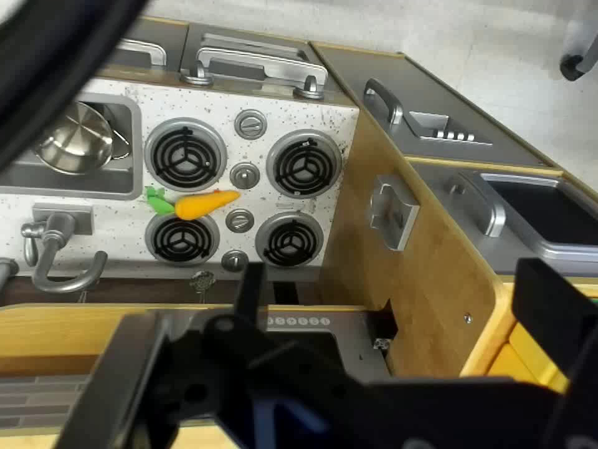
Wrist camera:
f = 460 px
Q: From the viewpoint of this shot, is the shiny silver pot seen at (76, 140) under 40 centimetres away? Return a boolean.
A: False
Q: How far does the camera sit from the orange-yellow carrot plush toy seen at (206, 204)?
A: I'd say 80.3 centimetres.
Q: Where along the depth axis is the point at (197, 336), counting from the camera?
A: I'd estimate 11.8 centimetres.
Q: how far apart the point at (56, 274) and the orange-yellow carrot plush toy seen at (206, 204)
A: roughly 29.9 centimetres
Q: What depth does the camera see the point at (222, 52) at?
A: I'd say 79.2 centimetres.
Q: Let me know the depth of the point at (56, 274).
A: It's roughly 83.2 centimetres from the lens.
